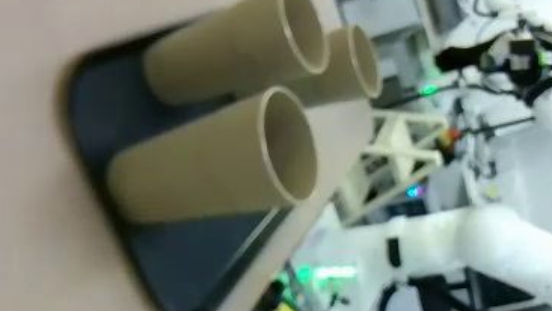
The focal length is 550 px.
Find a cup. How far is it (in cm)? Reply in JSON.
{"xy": [243, 159], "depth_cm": 36.1}
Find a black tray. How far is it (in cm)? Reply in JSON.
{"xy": [190, 263], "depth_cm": 51.0}
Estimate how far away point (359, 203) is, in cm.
233.4
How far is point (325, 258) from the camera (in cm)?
103.4
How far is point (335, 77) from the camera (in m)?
0.56
